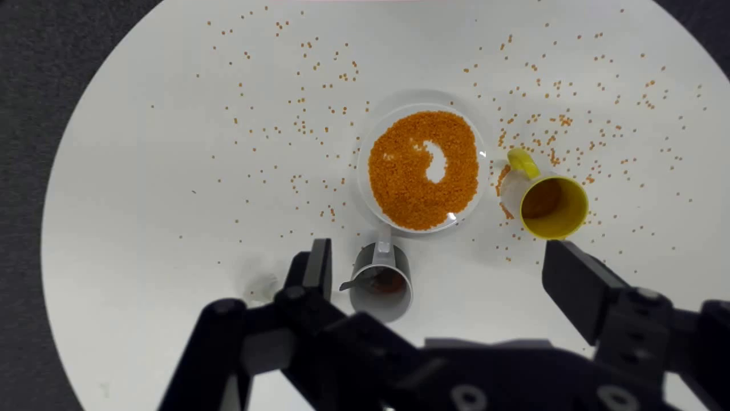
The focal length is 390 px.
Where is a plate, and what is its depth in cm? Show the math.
Location: (437, 165)
Endpoints: (371, 210), (475, 125)
Size in the image = √((475 − 371)² + (210 − 125)²) = 134 px
True size ≈ 18.9 cm
Distance = focal length × true size / size in the image = 390 × 18.9 / 134 = 55.0 cm
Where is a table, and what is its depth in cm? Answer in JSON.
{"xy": [125, 229], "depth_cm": 63.3}
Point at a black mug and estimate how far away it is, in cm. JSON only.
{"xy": [388, 308], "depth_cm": 54.9}
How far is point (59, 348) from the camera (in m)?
0.697
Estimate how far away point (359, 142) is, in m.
0.574
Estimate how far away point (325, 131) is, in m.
0.574
